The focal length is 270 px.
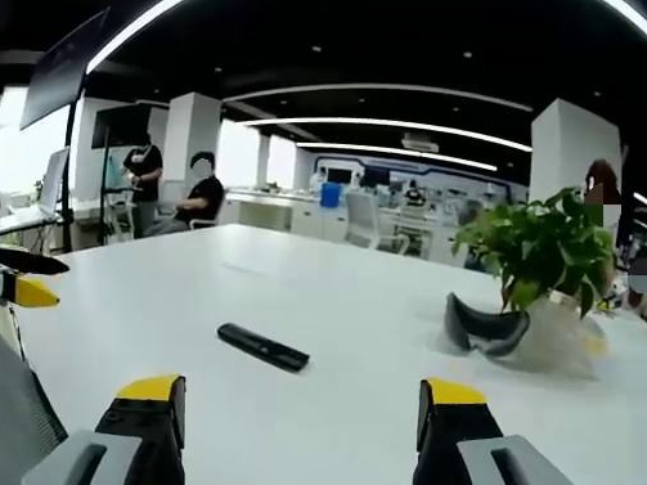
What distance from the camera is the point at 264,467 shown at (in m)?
0.176

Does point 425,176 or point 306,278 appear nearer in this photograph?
point 306,278

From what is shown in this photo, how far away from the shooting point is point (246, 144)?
5.154 m

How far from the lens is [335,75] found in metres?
3.075

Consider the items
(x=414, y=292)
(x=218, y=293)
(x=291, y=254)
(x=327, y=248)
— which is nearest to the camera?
(x=218, y=293)

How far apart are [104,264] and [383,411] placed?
2.443 feet

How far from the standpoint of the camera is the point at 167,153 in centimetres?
355.1

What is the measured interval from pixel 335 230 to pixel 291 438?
251.9cm

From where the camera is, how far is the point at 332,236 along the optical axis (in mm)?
2735

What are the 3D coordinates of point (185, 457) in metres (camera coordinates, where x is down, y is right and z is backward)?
(0.196, -0.120, -0.163)

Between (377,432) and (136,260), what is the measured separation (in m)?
0.735

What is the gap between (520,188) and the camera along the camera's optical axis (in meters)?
4.197

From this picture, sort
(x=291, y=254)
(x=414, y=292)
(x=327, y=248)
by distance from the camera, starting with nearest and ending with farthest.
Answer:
(x=414, y=292), (x=291, y=254), (x=327, y=248)

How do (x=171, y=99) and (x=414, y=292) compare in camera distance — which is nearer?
(x=414, y=292)

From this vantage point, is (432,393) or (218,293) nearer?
(432,393)

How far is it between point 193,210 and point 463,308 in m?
2.347

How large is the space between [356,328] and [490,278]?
765 millimetres

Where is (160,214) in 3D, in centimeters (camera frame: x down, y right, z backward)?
(-31.4, -173.2, -250.3)

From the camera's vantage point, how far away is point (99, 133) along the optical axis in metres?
1.367

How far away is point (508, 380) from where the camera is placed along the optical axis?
32.0 cm

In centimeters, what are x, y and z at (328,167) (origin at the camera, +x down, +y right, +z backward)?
(-153.0, 12.0, -541.8)

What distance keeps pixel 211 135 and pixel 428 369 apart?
14.271 ft

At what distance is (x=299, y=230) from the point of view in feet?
9.896
